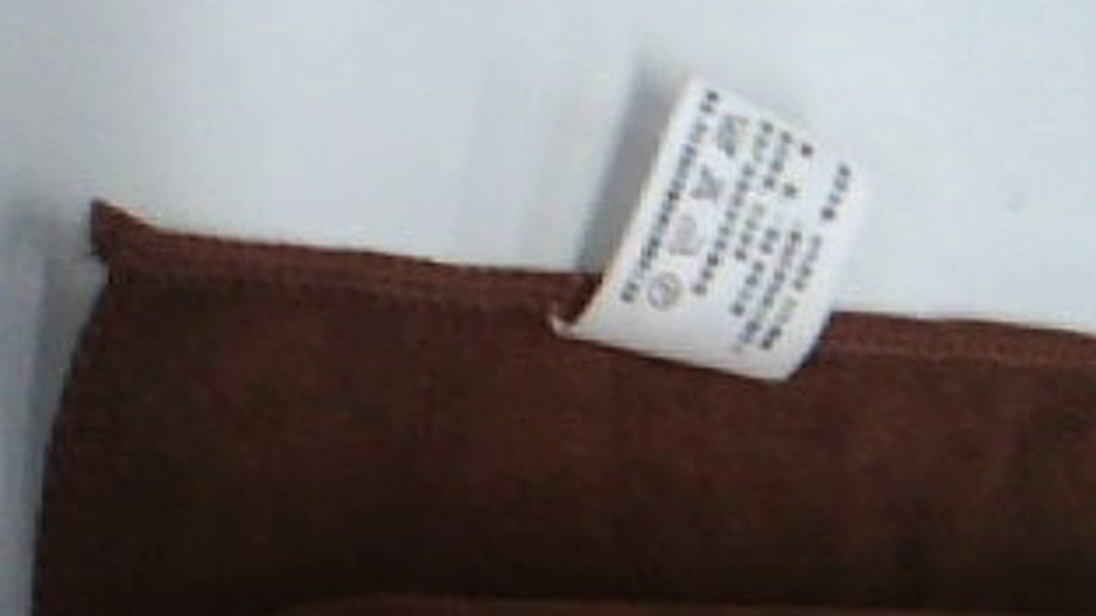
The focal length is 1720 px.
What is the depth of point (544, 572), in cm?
18.6
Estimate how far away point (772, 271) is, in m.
0.182
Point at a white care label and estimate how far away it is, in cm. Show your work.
Location: (723, 232)
Opposite edges: (672, 358), (790, 123)
Size in pixels = √((790 − 672)² + (358 − 123)²) = 263 px
Real size ≈ 2.7 cm
Distance from the camera = focal length × real size ÷ size in pixels = 1720 × 2.7 ÷ 263 = 17.7 cm
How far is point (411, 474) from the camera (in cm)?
18.1
